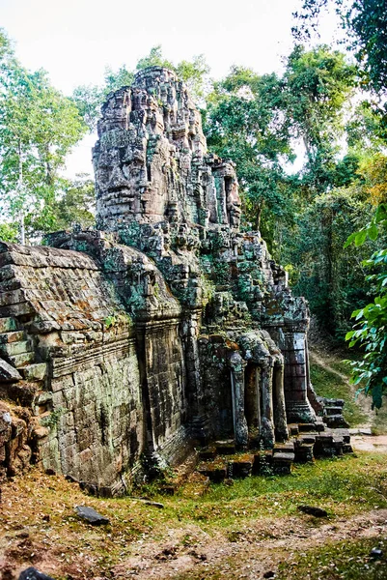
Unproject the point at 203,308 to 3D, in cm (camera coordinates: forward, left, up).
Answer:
(1218, -24, -48)

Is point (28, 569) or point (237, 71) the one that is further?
point (237, 71)

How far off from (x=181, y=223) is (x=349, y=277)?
45.9 feet

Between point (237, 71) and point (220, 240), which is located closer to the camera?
point (220, 240)

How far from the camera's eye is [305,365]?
13.4 m

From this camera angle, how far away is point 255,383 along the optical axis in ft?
37.4

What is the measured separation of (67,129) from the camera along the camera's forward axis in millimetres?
22141

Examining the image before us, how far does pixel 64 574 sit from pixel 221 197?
14920mm

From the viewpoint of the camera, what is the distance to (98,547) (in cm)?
462

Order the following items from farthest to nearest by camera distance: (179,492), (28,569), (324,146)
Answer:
1. (324,146)
2. (179,492)
3. (28,569)

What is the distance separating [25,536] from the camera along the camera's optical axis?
4262 millimetres

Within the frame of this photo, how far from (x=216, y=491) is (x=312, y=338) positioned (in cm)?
1759

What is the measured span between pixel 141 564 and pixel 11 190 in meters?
18.6

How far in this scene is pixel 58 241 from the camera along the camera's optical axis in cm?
953

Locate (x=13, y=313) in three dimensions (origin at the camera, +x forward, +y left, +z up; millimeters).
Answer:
(6012, 2248, -296)

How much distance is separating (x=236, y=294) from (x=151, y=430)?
587 cm

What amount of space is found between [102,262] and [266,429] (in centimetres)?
537

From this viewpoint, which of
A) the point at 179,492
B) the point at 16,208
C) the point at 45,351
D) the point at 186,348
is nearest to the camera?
the point at 45,351

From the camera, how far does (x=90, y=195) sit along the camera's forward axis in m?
32.5

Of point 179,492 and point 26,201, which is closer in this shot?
point 179,492

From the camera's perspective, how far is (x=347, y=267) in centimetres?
2523

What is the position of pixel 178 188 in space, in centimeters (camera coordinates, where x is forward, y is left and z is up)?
(1502, 48, 319)

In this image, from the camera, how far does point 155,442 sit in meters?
9.10
